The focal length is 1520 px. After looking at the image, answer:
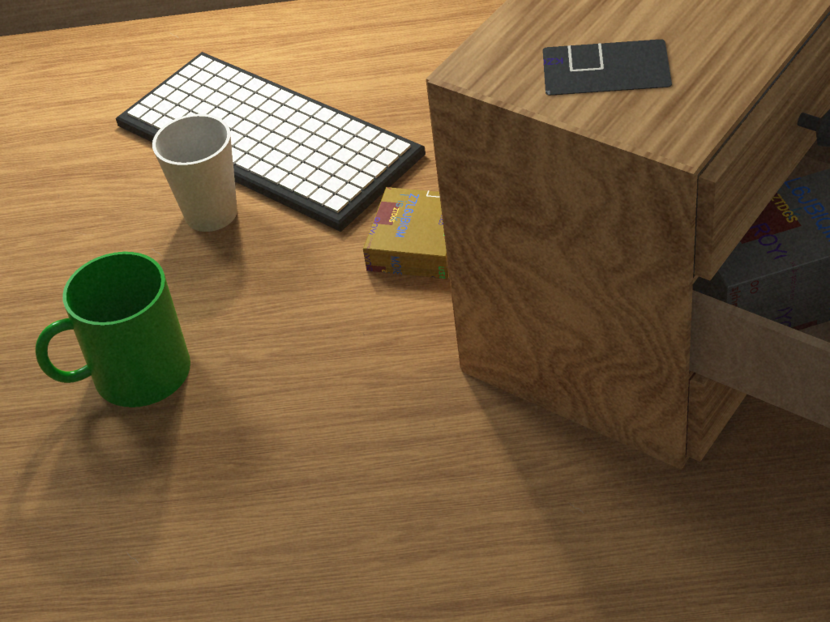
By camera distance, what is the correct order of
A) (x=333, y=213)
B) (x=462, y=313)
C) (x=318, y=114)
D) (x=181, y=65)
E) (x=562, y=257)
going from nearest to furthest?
(x=562, y=257) < (x=462, y=313) < (x=333, y=213) < (x=318, y=114) < (x=181, y=65)

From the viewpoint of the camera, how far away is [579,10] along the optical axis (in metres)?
1.108

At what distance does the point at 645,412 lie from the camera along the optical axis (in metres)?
1.171

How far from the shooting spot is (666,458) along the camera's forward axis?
119.4 cm

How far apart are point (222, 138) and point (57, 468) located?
352 mm

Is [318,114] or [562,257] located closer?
[562,257]

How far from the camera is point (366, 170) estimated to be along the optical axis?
1.454 m

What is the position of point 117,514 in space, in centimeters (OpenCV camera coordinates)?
(-23.8, 16.3, 121.7)

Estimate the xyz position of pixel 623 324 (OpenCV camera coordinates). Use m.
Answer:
(0.153, 0.010, 1.115)

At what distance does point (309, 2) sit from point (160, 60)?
0.180 metres

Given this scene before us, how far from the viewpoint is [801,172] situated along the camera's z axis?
49.40 inches

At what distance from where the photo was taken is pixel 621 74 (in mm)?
1051

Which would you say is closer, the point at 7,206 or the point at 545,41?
the point at 545,41

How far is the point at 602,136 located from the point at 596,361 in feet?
0.725

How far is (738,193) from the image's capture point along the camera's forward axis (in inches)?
40.39

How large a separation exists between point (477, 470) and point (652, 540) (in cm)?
15.1

